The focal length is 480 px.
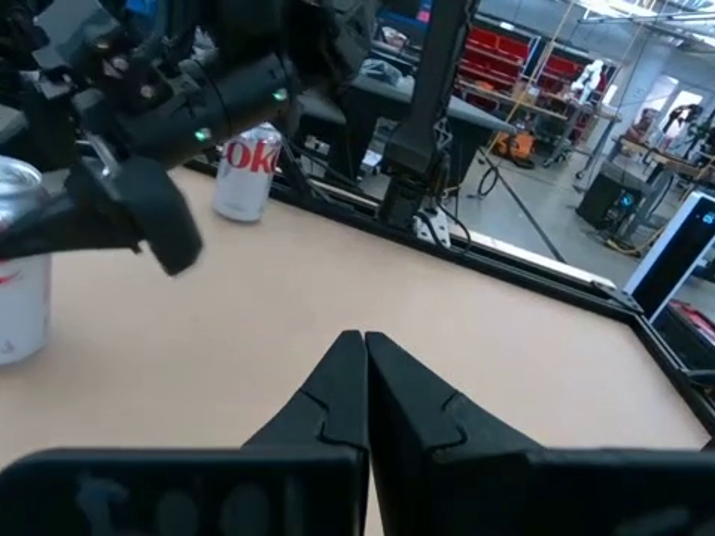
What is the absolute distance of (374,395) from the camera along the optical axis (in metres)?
0.084

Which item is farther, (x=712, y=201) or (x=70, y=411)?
(x=712, y=201)

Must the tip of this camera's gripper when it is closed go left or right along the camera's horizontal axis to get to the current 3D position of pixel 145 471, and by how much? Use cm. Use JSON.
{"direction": "left", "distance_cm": 1.6}

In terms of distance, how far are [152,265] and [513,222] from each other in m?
3.411

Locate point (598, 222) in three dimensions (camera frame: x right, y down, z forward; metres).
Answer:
(2.026, -0.385, 4.249)

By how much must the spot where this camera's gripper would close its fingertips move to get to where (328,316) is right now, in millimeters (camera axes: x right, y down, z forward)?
(-32, 30, 379)

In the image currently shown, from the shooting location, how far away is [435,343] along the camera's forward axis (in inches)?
20.26

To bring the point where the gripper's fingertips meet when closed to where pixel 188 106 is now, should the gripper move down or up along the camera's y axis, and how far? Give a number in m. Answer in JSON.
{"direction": "up", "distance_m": 0.110}

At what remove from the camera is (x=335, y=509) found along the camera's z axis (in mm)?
34

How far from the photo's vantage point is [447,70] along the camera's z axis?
1.893 ft

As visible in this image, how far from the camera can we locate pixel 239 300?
0.456m

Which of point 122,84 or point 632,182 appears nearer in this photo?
point 122,84

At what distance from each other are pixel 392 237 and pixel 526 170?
4.670 meters

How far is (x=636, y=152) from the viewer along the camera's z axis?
4.345m

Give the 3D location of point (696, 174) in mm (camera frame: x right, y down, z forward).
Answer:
(2656, -733, 4003)

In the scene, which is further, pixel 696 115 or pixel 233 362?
pixel 696 115

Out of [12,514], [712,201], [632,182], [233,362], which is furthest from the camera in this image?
[632,182]

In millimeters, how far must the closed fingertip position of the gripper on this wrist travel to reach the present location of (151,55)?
217

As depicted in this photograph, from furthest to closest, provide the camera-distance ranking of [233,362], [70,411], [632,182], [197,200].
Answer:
1. [632,182]
2. [197,200]
3. [233,362]
4. [70,411]

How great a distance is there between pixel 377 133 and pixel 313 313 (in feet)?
2.345

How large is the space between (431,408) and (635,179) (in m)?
4.648

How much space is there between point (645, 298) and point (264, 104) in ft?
7.680

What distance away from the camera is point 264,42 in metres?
0.272

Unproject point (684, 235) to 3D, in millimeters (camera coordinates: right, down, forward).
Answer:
(1332, -131, 2076)

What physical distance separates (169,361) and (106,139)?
0.575ft

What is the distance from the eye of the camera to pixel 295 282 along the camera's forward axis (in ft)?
1.721

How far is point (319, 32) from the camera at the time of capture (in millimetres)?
305
